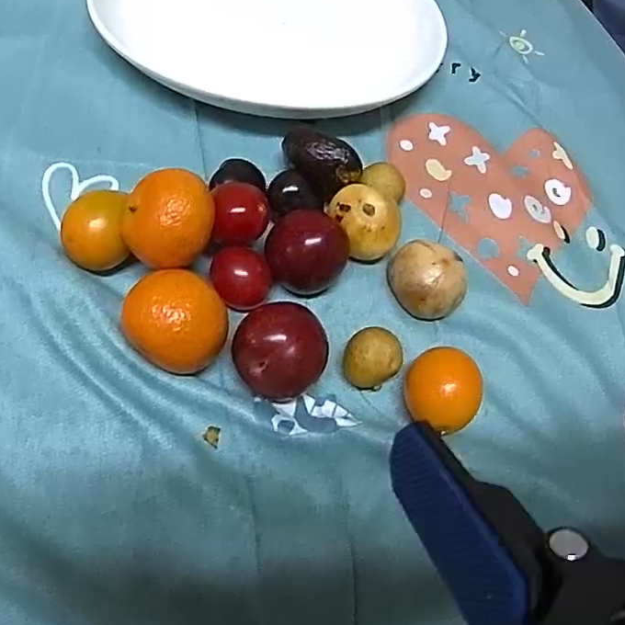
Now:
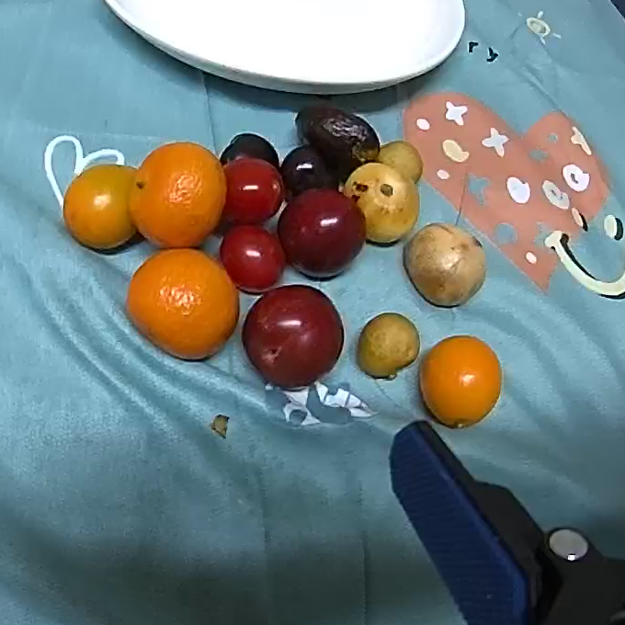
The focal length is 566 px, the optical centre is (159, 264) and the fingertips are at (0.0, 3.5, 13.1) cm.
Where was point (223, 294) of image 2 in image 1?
[212, 312]
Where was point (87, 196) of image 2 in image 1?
[83, 220]
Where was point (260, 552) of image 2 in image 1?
[251, 558]
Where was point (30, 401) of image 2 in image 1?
[30, 415]
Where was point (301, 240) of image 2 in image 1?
[286, 259]
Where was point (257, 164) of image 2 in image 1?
[244, 188]
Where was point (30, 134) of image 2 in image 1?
[27, 161]
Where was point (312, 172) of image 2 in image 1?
[297, 194]
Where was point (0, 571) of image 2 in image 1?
[1, 576]
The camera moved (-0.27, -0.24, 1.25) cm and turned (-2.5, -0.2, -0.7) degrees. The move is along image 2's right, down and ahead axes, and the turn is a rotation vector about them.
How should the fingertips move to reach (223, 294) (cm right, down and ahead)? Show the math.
Match in image 1: (212, 312)
Lens distortion: too large to triangulate
Depth by eye ≈ 22.0 cm
Right of the camera = (x − centre x) × depth / focal length = (223 − 159) × 22.0 / 566 = 2.5 cm
Down from the camera = (y − centre y) × depth / focal length = (294 − 264) × 22.0 / 566 = 1.2 cm
Offset = (right, down, depth) − fingertips = (2.5, 1.2, 22.0) − (0.0, 3.5, 13.1) = (2.5, -2.3, 8.9) cm
Between the fingers? no
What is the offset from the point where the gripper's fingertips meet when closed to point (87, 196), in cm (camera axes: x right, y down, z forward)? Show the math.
Match in image 1: (83, 220)
Lens distortion: small
With the camera's turn undone = (83, 220) rotated by (2.5, 0.2, 0.7) degrees = (85, 194)
Disparity in x = 85 − 87 = -2 px, too small to triangulate
Depth by eye ≈ 24.7 cm
Right of the camera = (x − centre x) × depth / focal length = (87 − 159) × 24.7 / 566 = -3.1 cm
Down from the camera = (y − centre y) × depth / focal length = (196 − 264) × 24.7 / 566 = -3.0 cm
Offset = (right, down, depth) − fingertips = (-3.1, -3.0, 24.7) − (0.0, 3.5, 13.1) = (-3.1, -6.5, 11.6) cm
Between the fingers? no
